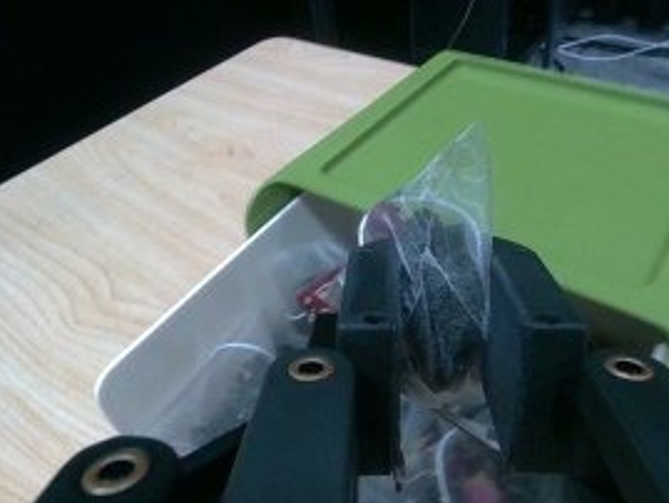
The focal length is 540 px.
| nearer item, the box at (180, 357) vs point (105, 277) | The box at (180, 357) |
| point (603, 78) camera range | 1.652 m |
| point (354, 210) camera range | 0.181 m |
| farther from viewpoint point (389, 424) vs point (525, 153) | Point (525, 153) |
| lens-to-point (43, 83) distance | 0.905 m |
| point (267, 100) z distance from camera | 0.525 m |
